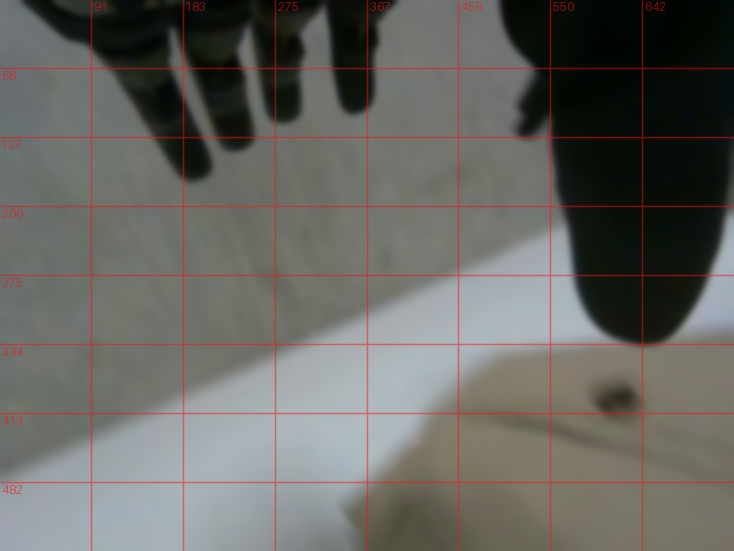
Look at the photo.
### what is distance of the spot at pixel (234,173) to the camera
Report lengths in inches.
around 23.5 in

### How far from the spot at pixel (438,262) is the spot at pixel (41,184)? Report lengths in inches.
around 21.9 in

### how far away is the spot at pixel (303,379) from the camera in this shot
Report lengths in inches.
around 21.9 in

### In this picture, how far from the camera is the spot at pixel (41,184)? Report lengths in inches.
around 19.6 in

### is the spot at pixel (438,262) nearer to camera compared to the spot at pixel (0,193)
no

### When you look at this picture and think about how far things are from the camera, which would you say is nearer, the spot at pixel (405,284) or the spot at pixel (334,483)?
the spot at pixel (334,483)

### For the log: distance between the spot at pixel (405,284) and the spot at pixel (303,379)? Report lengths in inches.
around 10.1 in

